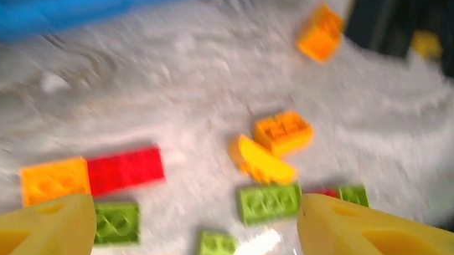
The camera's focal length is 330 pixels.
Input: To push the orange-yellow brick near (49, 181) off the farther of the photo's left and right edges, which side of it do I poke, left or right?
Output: Left.
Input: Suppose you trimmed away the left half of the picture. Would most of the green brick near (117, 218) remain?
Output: No.
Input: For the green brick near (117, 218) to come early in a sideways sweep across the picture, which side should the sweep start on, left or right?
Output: Left.
